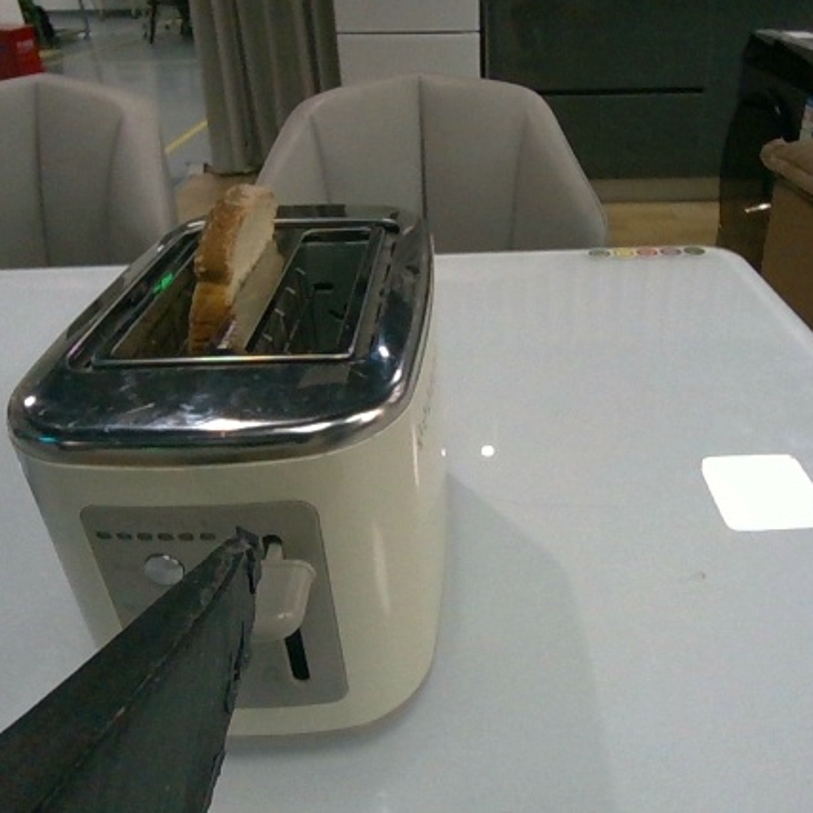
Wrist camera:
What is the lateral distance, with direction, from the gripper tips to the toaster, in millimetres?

70mm left

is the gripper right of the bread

Yes

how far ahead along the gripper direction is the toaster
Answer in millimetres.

134mm

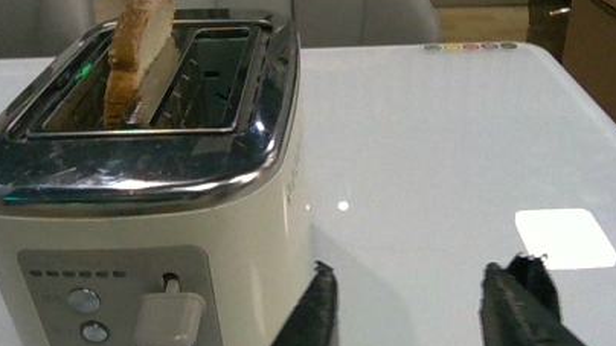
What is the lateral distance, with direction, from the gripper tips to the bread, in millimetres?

117mm left

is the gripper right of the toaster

Yes

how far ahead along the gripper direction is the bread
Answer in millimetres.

246mm

